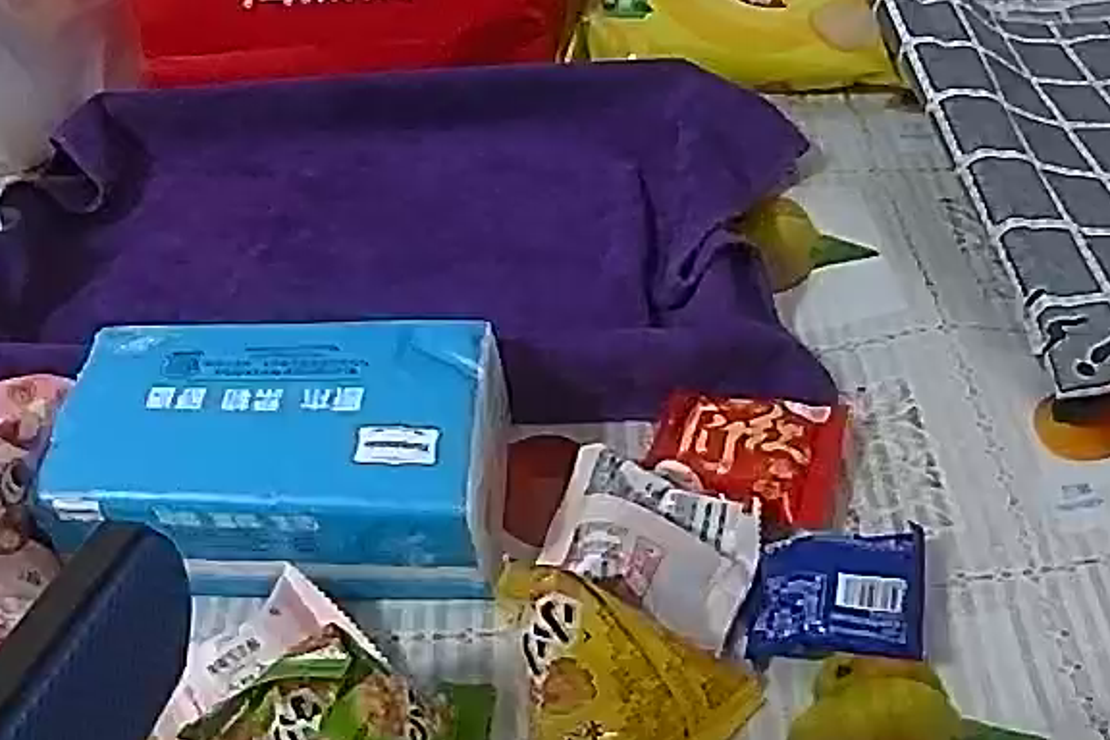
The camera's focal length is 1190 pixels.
Q1. Judging by the photo, is the green packet at (x=332, y=717) more to the left or more to the right than the blue packet at (x=823, y=586)?
A1. left

Q2. From the red packet at (x=769, y=455), in which camera directions and by how much does the green packet at (x=332, y=717) lie? Left/right, up/down, forward/back please. Use centimeters. Count right and up and forward as positive.
A2. [-12, -5, -11]

Q3. The direction from the green packet at (x=332, y=717) to the blue packet at (x=823, y=586) in the image: down or up?
A3. up

Q4. Which way, left or right, should the tissue box at (x=332, y=448) be dragged across the image to reach the red packet at (x=769, y=455)?
A4. right

